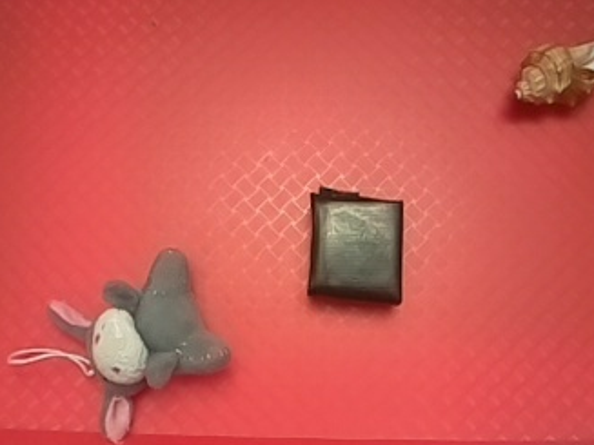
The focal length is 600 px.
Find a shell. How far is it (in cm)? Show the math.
Location: (558, 73)
Edges: (571, 45), (580, 103)
Span in the image = √((580 − 571)² + (103 − 45)²) = 59 px
Physical span ≈ 2.8 cm
Depth = focal length × physical span ÷ span in the image = 600 × 2.8 ÷ 59 = 28.5 cm
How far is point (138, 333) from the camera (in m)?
0.277
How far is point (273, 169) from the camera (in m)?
0.299
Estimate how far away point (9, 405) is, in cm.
29.0
